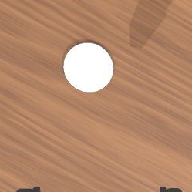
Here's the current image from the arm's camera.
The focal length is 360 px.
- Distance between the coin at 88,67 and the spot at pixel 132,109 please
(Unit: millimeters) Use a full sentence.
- The segment joining the coin at 88,67 and the spot at pixel 132,109 has a length of 32 millimeters.
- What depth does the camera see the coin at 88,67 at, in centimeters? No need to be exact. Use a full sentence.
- From the lens, the coin at 88,67 is about 18 centimeters away.
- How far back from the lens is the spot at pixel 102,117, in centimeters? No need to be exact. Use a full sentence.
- The estimated depth of the spot at pixel 102,117 from the camera is 19 centimeters.
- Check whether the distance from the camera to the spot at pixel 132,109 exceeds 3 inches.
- Yep.
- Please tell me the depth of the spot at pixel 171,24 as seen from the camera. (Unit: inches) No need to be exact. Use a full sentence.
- The range from the camera to the spot at pixel 171,24 is 7 inches.
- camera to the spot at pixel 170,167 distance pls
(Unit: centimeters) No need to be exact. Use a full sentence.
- The spot at pixel 170,167 has a depth from the camera of 19 centimeters.
